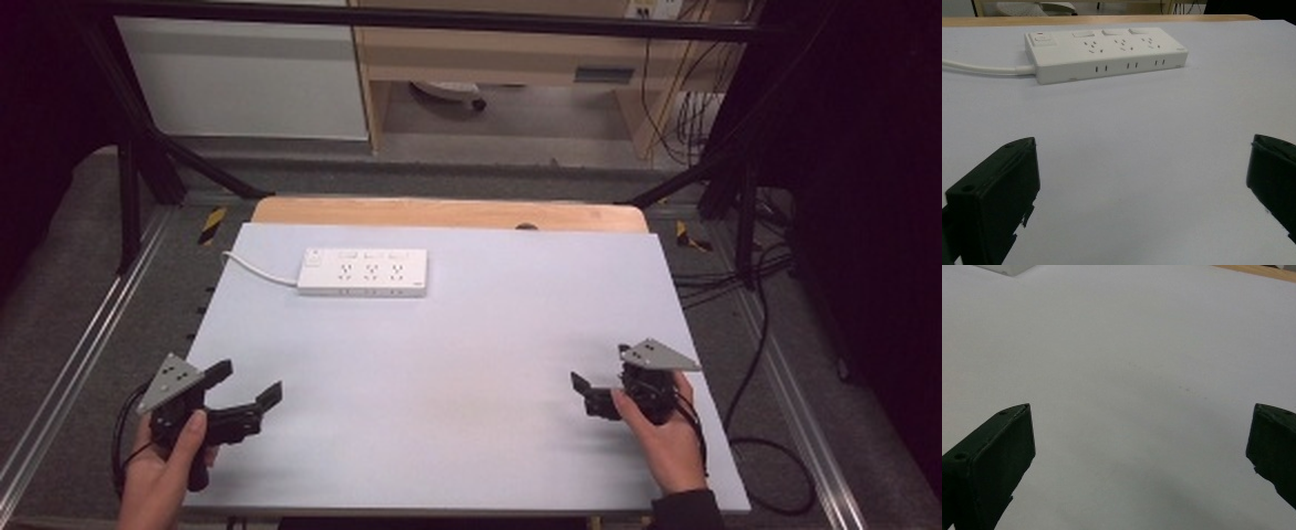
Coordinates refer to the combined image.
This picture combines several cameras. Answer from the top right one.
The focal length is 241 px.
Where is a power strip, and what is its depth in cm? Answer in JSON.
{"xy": [1105, 53], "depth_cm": 30.4}
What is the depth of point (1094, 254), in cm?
15.7
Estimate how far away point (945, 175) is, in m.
0.181
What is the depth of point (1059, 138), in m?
0.225
